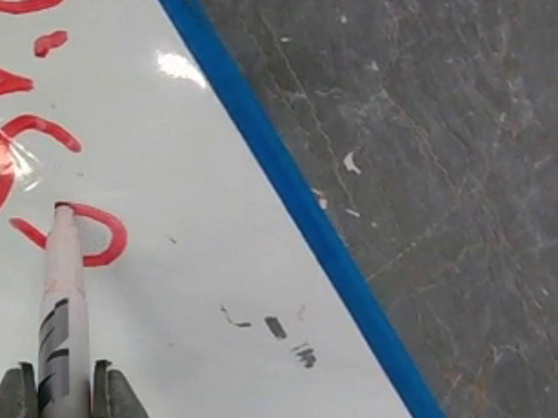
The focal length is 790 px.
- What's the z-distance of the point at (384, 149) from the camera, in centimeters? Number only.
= 39.4
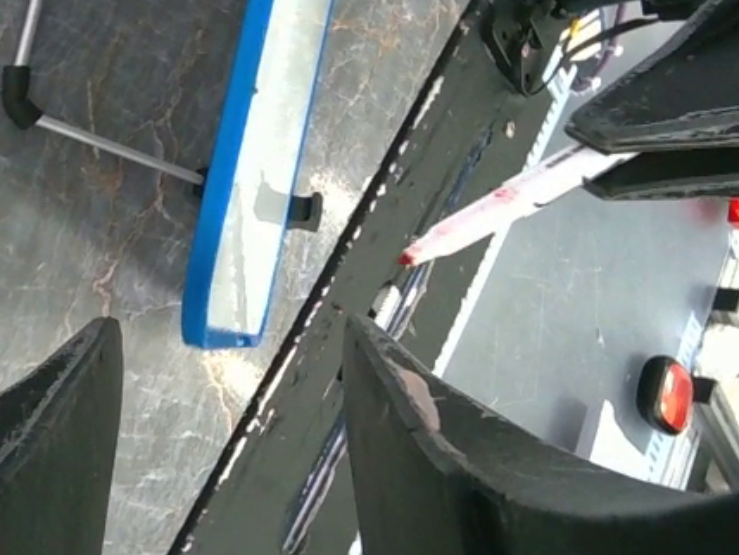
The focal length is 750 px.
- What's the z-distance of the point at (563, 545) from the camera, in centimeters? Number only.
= 5.1
